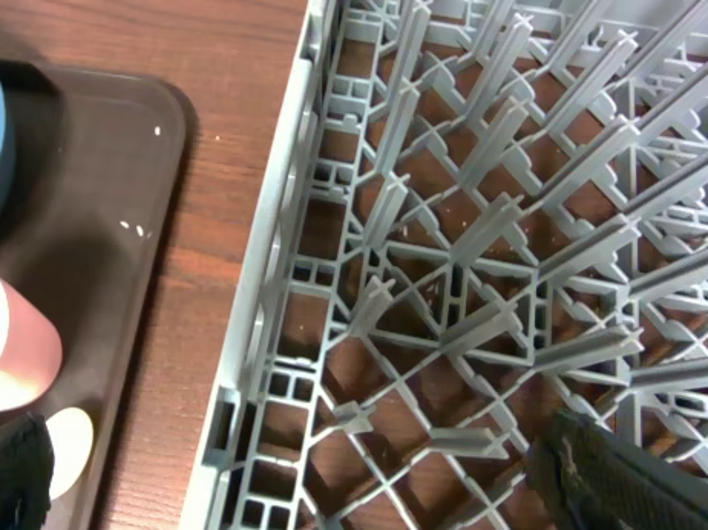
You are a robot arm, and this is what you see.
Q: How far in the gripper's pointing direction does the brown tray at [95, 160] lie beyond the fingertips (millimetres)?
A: About 264 millimetres
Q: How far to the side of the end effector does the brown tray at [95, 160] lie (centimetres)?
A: Left 13.1 centimetres
